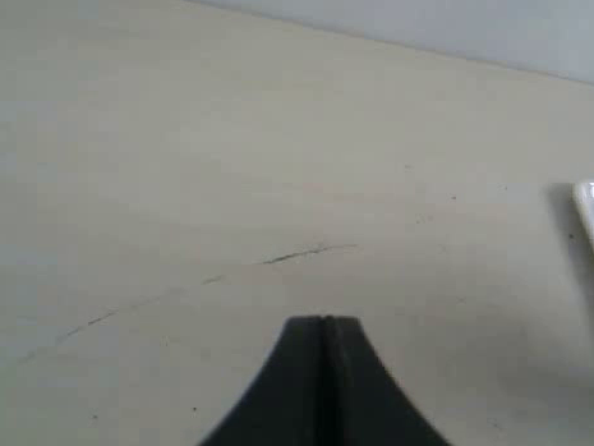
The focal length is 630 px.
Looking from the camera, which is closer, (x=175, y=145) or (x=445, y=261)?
(x=445, y=261)

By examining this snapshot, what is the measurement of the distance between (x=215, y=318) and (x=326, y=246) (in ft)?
0.319

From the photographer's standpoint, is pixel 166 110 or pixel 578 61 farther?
pixel 578 61

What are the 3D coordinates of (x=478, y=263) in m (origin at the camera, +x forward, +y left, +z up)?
(0.429, -0.125, -0.028)

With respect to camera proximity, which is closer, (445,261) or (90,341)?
(90,341)

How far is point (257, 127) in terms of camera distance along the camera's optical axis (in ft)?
1.695

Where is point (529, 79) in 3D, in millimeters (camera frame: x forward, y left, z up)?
(680, -256, 157)

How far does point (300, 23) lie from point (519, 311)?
41.7cm

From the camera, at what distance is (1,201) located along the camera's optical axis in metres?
0.403

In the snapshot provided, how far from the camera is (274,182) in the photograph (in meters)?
0.463

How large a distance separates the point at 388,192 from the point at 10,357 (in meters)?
0.277

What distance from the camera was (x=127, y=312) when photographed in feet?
1.155

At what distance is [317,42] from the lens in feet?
2.183

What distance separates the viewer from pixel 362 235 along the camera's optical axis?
17.03 inches

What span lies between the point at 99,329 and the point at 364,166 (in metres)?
0.245

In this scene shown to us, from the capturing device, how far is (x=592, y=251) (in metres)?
0.461

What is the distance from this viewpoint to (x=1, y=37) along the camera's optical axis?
1.827 ft
